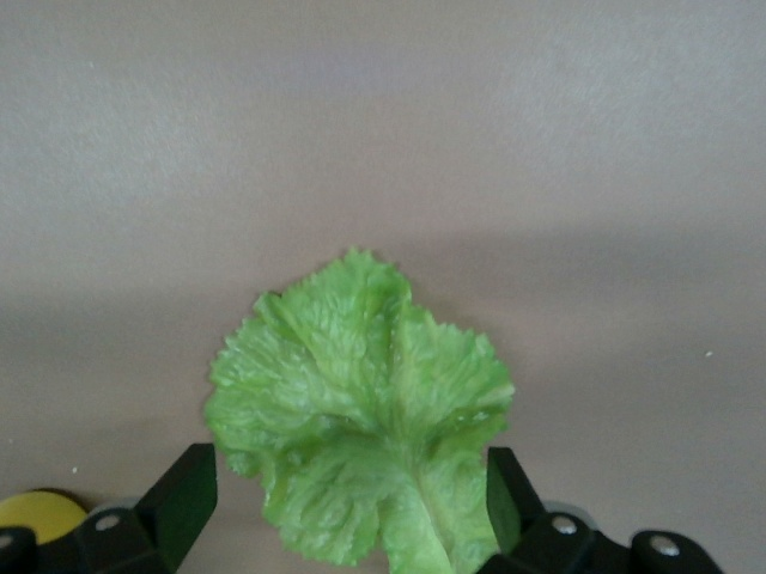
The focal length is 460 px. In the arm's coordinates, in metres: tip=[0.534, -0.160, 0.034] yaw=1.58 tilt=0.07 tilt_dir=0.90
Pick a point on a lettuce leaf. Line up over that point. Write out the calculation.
Lettuce leaf: pixel (363, 407)
Spot straight below the gripper: (355, 423)
Error right in the image ~ 0.003 m
Error up in the image ~ 0.007 m
Image right, in the arm's axes = (cos(yaw), sin(yaw)) = (cos(1.58), sin(1.58)) = (-0.009, 1.000)
Image up, in the arm's axes = (-sin(yaw), cos(yaw)) = (-1.000, -0.009)
Move = error right * image right + error up * image up = 0.003 * (-0.009, 1.000) + 0.007 * (-1.000, -0.009) = (-0.007, 0.003) m
New position = tip + move = (0.534, -0.160) + (-0.007, 0.003) = (0.527, -0.157) m
Distance to move = sqrt((-0.007)**2 + 0.003**2) = 0.008 m
Lined up before moving (within 0.02 m)? 0.008 < 0.02, so yes
